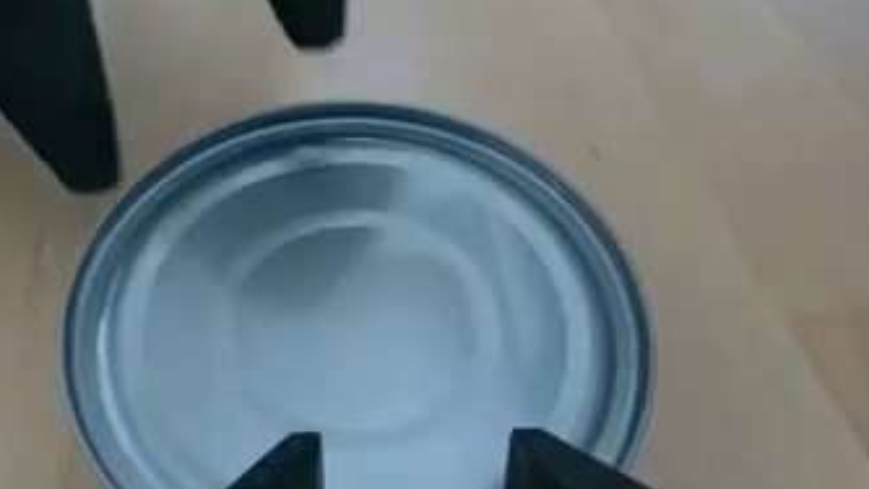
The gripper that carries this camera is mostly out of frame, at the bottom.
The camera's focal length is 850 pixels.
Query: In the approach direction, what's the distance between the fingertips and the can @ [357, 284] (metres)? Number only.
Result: 0.036
